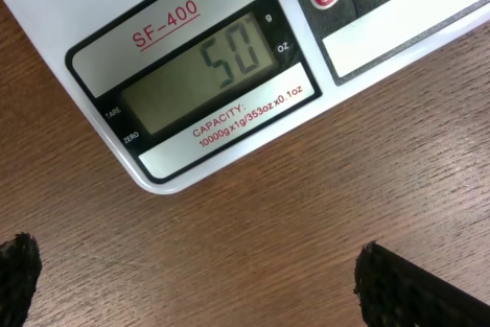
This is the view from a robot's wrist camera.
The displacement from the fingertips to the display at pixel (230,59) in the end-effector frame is 1 centimeter right, 5 centimeters up and 4 centimeters forward.
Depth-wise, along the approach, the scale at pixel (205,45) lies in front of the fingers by 4 centimeters.
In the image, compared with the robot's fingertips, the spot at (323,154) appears higher.
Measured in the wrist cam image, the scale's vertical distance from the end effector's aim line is 5 centimeters up.
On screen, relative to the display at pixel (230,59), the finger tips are lower.
